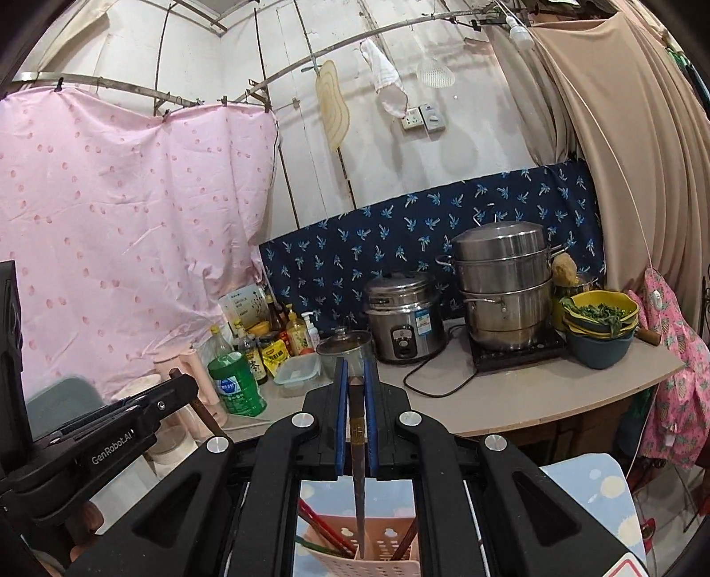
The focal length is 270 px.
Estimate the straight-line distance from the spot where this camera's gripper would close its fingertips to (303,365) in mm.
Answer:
782

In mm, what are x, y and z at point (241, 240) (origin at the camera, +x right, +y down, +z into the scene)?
(-474, -237, 1039)

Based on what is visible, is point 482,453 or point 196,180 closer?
point 482,453

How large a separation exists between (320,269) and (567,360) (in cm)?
97.5

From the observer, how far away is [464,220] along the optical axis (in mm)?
916

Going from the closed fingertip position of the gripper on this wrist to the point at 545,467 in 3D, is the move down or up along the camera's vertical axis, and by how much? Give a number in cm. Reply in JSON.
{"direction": "down", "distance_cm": 27.1}

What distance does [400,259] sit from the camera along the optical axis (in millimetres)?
1028

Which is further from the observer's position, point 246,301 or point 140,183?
point 246,301

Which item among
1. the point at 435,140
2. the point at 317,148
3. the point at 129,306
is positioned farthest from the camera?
the point at 317,148

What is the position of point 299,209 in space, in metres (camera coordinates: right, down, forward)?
(-0.266, -0.407, 1.202)

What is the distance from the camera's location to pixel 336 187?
1.132 m

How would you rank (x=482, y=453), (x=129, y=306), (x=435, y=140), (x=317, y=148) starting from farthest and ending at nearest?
(x=317, y=148) → (x=435, y=140) → (x=129, y=306) → (x=482, y=453)

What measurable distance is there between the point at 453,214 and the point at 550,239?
39.3 cm

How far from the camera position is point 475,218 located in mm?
903

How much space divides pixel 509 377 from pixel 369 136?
3.430 ft

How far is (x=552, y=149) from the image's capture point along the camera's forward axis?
2.457 feet

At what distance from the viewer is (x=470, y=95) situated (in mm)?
860

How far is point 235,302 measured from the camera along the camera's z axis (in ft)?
3.425

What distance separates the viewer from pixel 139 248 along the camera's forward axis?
61.6cm

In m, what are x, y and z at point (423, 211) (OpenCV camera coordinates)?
(0.242, -0.315, 0.951)

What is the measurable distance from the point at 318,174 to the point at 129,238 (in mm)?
830

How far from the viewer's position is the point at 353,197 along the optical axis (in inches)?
44.16

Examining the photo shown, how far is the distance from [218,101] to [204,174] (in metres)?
0.372

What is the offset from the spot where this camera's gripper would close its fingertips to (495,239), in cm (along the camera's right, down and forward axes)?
(32.4, -17.6, 45.1)

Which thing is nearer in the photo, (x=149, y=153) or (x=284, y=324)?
(x=149, y=153)

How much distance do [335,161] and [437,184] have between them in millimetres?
453

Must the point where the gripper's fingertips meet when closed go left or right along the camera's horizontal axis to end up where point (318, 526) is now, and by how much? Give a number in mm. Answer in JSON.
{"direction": "left", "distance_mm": 50}
